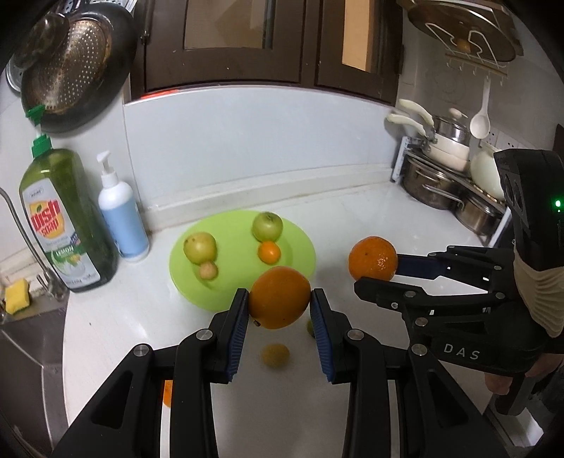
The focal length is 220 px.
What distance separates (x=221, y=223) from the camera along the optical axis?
1.240 feet

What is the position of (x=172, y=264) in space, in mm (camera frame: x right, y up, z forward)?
(-155, -37, 287)

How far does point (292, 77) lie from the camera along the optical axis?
39.1 cm

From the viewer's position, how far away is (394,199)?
21.66 inches

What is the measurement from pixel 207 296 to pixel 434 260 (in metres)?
0.25

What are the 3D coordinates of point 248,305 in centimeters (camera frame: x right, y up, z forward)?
(-1.6, -3.5, 11.0)

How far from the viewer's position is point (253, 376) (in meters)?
0.20

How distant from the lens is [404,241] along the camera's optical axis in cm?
39.7

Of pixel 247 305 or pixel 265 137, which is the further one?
pixel 265 137

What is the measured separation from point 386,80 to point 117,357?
0.90 metres

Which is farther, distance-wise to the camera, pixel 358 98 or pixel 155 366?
pixel 358 98

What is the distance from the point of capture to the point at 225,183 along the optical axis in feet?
1.36

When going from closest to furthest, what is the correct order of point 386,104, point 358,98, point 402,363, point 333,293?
1. point 402,363
2. point 333,293
3. point 358,98
4. point 386,104

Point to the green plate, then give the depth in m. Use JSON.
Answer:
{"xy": [300, 246], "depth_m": 0.342}

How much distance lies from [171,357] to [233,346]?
0.03 m

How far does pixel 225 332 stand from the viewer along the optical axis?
80 millimetres

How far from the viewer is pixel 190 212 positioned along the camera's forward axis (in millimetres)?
396

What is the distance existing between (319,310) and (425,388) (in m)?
0.06
